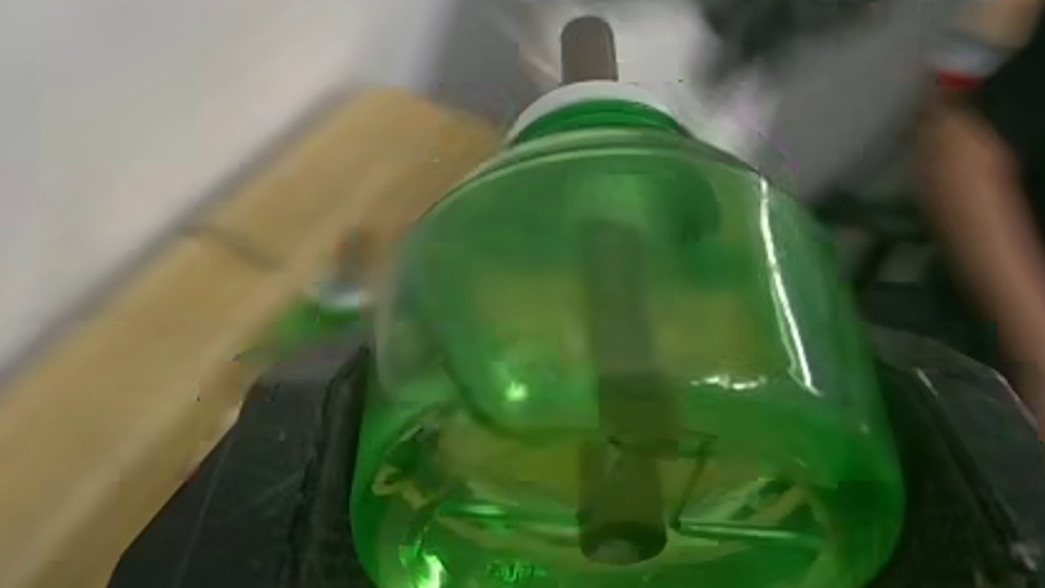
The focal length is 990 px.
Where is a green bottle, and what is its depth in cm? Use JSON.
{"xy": [627, 457], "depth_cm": 7.0}
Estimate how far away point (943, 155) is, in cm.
90.6
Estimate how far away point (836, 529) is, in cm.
7.4
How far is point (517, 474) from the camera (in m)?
0.073
